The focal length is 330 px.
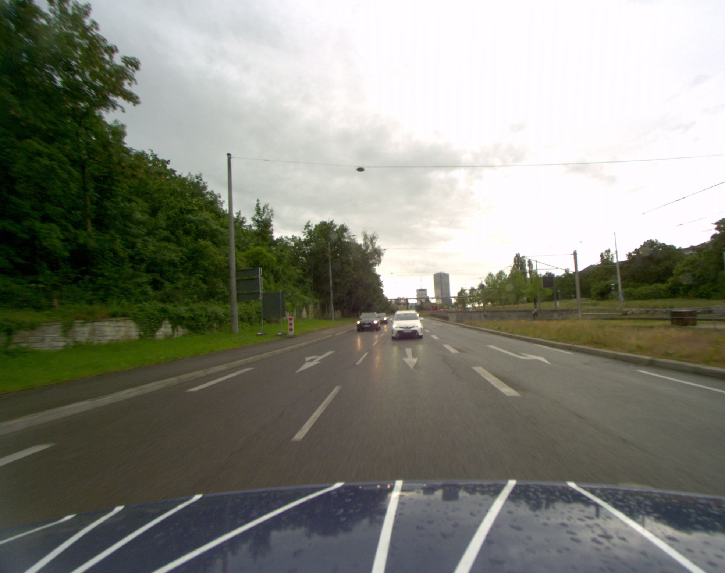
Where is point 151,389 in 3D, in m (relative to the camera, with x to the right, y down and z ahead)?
(-4.67, 2.35, 7.96)

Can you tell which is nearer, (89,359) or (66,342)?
(89,359)

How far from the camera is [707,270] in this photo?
46.8 metres

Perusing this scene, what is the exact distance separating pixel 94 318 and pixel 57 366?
4900 millimetres

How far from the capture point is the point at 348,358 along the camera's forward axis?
12099 mm

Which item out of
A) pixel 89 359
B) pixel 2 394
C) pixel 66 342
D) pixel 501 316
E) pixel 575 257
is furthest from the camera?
pixel 501 316

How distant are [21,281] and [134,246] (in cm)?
552

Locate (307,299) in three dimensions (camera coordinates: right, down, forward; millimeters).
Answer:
(-6500, 1679, 42505)

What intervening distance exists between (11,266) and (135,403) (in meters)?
12.7

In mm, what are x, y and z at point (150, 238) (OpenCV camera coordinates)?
(-11841, -2639, 20857)

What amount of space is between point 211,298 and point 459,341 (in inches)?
694

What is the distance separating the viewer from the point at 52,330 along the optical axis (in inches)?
501

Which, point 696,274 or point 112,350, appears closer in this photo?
point 112,350

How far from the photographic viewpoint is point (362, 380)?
8.12 metres

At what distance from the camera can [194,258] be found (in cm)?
2416

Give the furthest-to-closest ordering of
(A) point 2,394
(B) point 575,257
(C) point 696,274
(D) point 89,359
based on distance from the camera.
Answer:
(C) point 696,274 → (B) point 575,257 → (D) point 89,359 → (A) point 2,394

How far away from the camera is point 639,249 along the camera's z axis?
67.1 m

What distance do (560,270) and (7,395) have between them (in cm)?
3308

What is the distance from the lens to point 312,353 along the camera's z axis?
1436 centimetres

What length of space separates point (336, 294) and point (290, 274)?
309 inches

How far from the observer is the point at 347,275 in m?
50.9

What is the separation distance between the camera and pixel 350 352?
1432 centimetres

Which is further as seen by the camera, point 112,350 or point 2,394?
point 112,350
